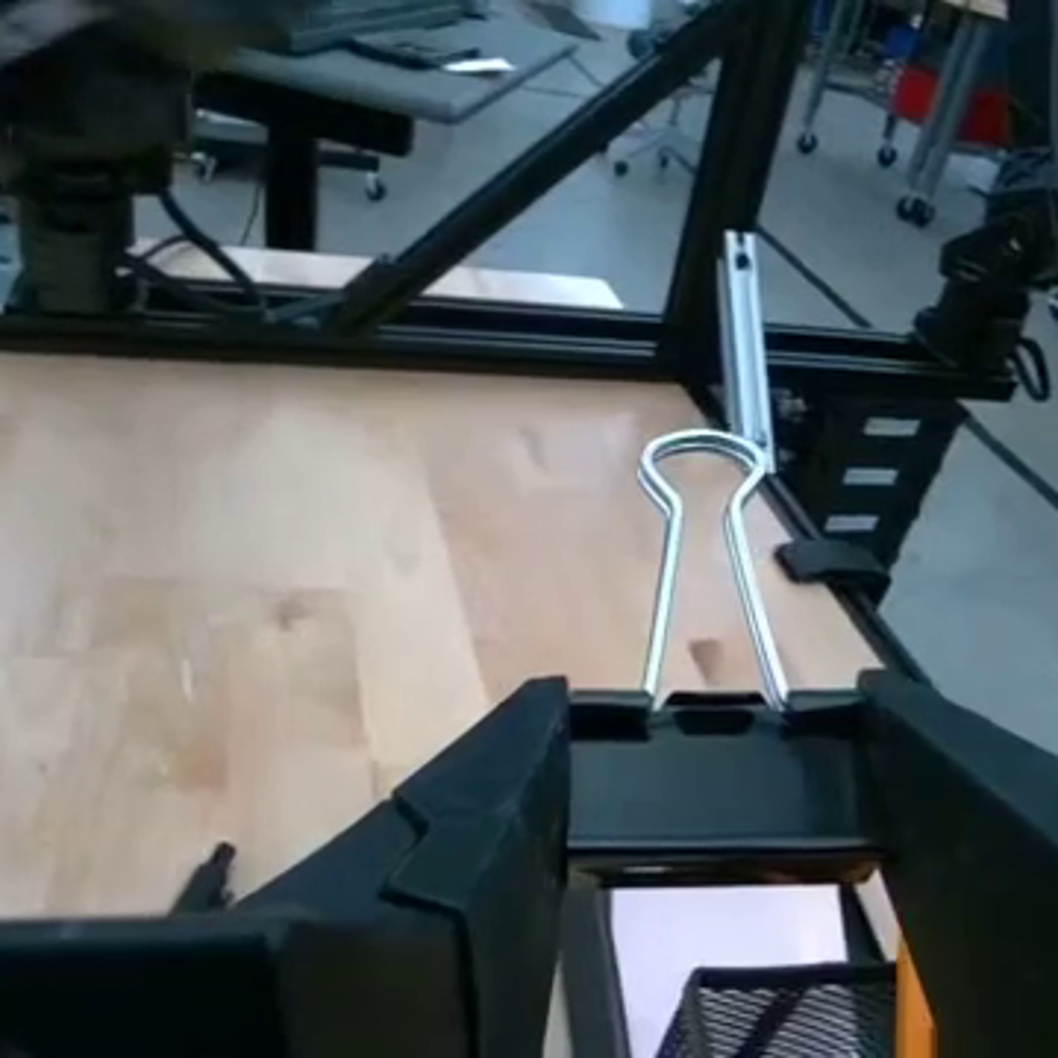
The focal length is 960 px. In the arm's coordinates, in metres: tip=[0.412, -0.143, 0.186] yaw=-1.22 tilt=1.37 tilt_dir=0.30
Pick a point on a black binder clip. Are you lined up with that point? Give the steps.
Black binder clip: pixel (709, 771)
Where the gripper would land if lowered straight down: (710, 704)
Error right in the picture ~ -0.001 m
Error up in the picture ~ -0.011 m
Picture right, in the arm's axes = (cos(yaw), sin(yaw)) = (cos(-1.22), sin(-1.22)) = (0.344, -0.939)
Picture up, in the arm's axes = (-sin(yaw), cos(yaw)) = (0.939, 0.344)
Move = error right * picture right + error up * picture up = -0.001 * (0.344, -0.939) + (-0.011) * (0.939, 0.344) = (-0.011, -0.003) m
Target = tip + move = (0.412, -0.143) + (-0.011, -0.003) = (0.401, -0.146) m
Length of the move = sqrt((-0.011)**2 + (-0.003)**2) = 0.011 m
Lined up (within 0.02 m)? 0.011 < 0.02, so yes
